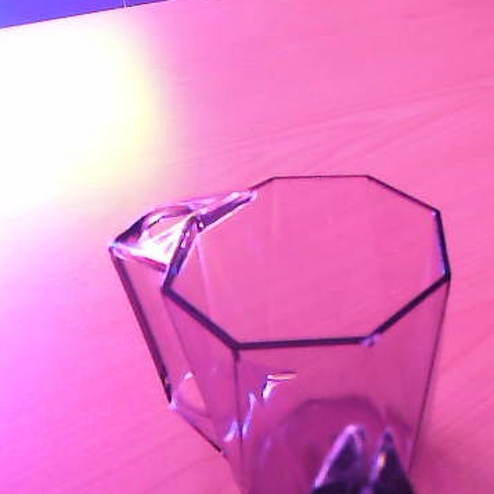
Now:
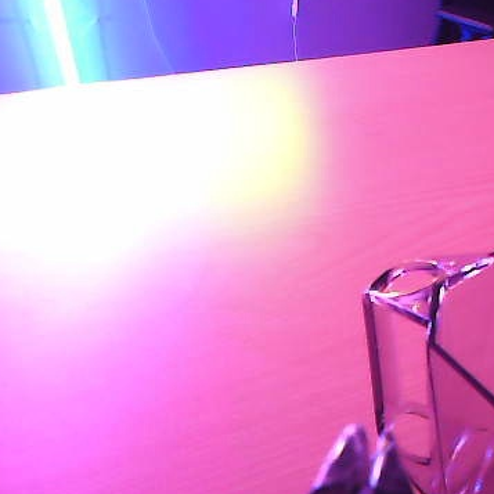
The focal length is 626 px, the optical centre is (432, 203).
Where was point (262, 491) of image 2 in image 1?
[45, 474]
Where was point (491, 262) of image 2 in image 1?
[255, 196]
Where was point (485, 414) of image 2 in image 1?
[222, 353]
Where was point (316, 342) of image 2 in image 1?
[112, 309]
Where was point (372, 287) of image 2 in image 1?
[119, 239]
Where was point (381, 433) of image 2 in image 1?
[171, 396]
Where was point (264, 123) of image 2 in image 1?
[59, 80]
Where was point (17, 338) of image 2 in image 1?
out of view
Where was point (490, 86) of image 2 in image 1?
[318, 24]
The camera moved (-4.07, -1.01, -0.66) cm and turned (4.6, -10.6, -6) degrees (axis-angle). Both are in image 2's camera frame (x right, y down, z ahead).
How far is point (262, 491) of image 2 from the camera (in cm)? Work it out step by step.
Match in image 1: (45, 474)
Lens distortion: small
Corrected for the turn = (45, 474) rotated by (-4.6, 10.6, 6) degrees = (154, 473)
Disparity in x = 154 − 262 = -108 px
Pixels from centre = 154 − 432 = -278 px
Depth = (focal length × move right − pixels from centre × move ahead) ÷ disparity = (626 × (-4.07) − (-278) × (-0.66)) ÷ (-108) = (-2547.82 − 183.48) ÷ (-108) = -2731.3 ÷ (-108) = 25.3 cm
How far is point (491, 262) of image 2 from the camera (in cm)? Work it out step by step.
Match in image 1: (255, 196)
Lens distortion: small
Corrected for the turn = (255, 196) rotated by (-4.6, 10.6, 6) degrees = (374, 234)
Disparity in x = 374 − 491 = -117 px
Pixels from centre = 374 − 432 = -58 px
Depth = (focal length × move right − pixels from centre × move ahead) ÷ disparity = (626 × (-4.07) − (-58) × (-0.66)) ÷ (-117) = (-2547.82 − 38.28) ÷ (-117) = -2586.1 ÷ (-117) = 22.1 cm
